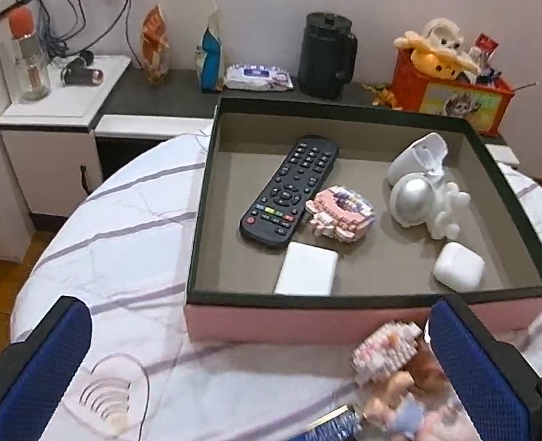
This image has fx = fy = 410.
From where the picture was taken, the white charger seen at <305, 269> is about 30 cm away.
By my estimate, the spot at <510, 247> is 33 cm from the camera.
Between the spot at <358, 291> and the spot at <230, 440>, the object deeper in the scene is the spot at <358, 291>.
The direct distance between the spot at <143, 112> and the white charger seen at <305, 269> works out to 86 cm.
